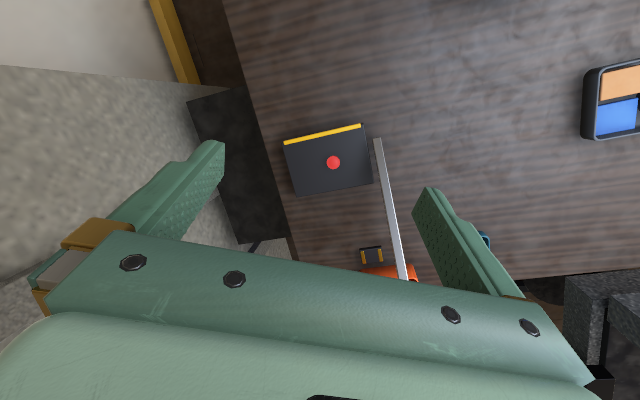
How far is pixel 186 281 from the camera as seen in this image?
0.181 feet

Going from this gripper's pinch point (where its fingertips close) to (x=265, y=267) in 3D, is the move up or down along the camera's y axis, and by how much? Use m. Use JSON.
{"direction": "down", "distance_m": 0.027}

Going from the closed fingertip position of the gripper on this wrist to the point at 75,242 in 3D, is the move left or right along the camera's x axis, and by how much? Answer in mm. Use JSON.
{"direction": "left", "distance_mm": 64}

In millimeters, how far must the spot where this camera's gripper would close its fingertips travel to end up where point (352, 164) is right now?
305

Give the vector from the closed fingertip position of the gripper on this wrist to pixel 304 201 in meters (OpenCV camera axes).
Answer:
(-0.032, 0.014, 0.364)

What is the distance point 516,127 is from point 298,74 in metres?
0.356

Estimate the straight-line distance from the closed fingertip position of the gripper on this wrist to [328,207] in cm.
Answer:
36.2

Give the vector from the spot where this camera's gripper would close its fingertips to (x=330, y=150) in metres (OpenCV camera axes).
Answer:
(0.015, -0.071, 0.294)

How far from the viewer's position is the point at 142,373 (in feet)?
0.132

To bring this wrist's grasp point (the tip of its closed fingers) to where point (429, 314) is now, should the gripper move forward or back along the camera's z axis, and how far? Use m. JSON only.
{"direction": "back", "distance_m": 0.090}

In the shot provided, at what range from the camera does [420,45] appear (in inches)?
15.91

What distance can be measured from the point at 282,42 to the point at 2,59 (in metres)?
0.651

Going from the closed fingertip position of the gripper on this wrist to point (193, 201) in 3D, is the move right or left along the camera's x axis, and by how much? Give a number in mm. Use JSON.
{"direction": "left", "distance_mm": 54}

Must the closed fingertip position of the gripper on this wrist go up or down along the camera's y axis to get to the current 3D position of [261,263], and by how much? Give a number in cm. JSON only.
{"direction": "down", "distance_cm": 2.6}

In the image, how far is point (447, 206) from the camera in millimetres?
137

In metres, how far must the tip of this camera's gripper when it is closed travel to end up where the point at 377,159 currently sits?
0.278

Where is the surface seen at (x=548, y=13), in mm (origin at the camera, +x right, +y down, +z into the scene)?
(314, -256, 371)

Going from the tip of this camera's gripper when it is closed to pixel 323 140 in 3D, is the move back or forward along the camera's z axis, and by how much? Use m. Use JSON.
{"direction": "forward", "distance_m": 0.290}

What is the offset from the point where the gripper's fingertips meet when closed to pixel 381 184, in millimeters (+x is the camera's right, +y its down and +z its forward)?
(89, -12, 252)

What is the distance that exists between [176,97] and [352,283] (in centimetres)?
84.0
